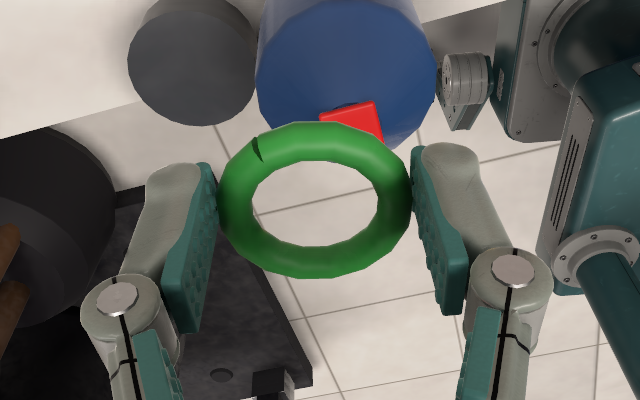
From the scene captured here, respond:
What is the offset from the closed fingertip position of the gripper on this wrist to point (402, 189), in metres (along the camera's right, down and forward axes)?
(0.019, -0.004, 0.000)

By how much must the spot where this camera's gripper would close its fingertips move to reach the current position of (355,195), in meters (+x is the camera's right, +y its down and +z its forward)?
(0.103, -0.014, 1.525)

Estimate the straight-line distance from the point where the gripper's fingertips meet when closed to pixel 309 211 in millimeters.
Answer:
1559

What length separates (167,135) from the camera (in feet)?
4.890

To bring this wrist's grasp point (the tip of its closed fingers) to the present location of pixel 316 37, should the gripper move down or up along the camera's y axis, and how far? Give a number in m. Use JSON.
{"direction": "up", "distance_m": 0.065}

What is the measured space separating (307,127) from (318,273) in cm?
3.9

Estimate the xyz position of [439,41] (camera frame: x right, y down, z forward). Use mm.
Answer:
(280, -371, 1348)

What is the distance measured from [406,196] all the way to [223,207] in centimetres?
3.9

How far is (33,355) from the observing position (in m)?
1.616

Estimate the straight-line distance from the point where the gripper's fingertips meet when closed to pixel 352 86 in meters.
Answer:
0.111

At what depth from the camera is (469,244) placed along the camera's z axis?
0.100m

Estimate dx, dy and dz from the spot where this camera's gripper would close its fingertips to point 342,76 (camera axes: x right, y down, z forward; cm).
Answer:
(1.0, -4.9, 10.1)

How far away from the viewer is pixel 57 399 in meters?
1.548

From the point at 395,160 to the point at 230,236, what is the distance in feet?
0.131

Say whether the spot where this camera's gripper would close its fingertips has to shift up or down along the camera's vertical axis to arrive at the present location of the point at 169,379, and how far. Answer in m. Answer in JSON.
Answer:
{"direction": "down", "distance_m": 0.025}

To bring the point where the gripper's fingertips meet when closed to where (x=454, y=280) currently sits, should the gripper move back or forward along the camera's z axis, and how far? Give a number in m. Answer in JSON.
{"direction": "back", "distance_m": 0.021}

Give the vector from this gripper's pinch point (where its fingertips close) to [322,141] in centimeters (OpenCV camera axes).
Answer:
(0.2, -1.3, -0.8)

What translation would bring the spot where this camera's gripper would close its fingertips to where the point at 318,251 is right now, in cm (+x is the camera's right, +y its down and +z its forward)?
(0.1, 1.1, 1.6)

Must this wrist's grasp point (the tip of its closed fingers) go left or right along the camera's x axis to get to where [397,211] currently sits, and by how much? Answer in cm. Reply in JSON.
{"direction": "right", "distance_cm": 1.8}

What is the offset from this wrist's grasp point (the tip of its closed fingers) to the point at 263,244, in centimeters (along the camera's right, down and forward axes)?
(-1.2, 0.9, 1.1)
